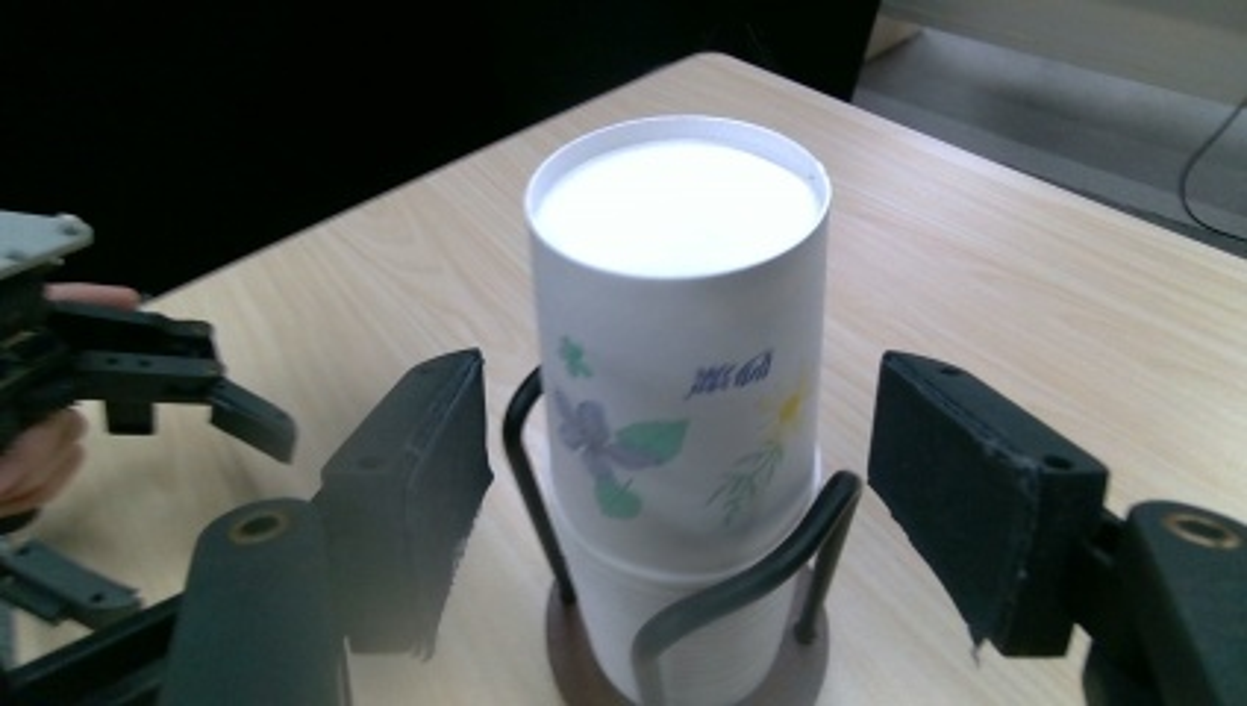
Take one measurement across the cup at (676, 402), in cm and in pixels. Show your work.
Real size ≈ 5.3 cm
Edges: (548, 414), (815, 391)
Size in the image = sqrt((815 - 548)^2 + (414 - 391)^2) = 268 px
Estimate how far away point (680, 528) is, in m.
0.134
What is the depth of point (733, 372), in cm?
10.9
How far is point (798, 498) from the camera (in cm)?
14.7
